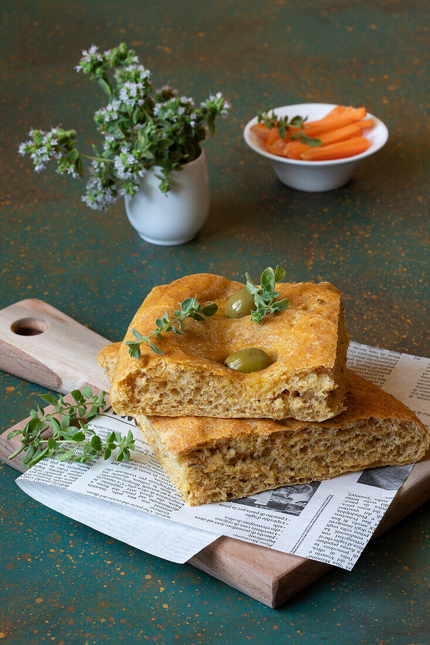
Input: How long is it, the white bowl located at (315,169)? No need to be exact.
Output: 10 centimeters
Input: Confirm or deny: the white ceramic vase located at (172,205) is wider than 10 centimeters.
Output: no
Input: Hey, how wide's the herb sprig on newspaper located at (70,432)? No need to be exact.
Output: 4 centimeters
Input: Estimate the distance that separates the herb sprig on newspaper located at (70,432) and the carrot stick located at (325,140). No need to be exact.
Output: 34 centimeters
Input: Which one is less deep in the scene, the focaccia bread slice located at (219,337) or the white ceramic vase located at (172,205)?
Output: the focaccia bread slice
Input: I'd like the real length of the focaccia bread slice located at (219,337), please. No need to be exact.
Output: 12 centimeters
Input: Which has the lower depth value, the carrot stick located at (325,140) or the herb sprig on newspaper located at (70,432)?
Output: the herb sprig on newspaper
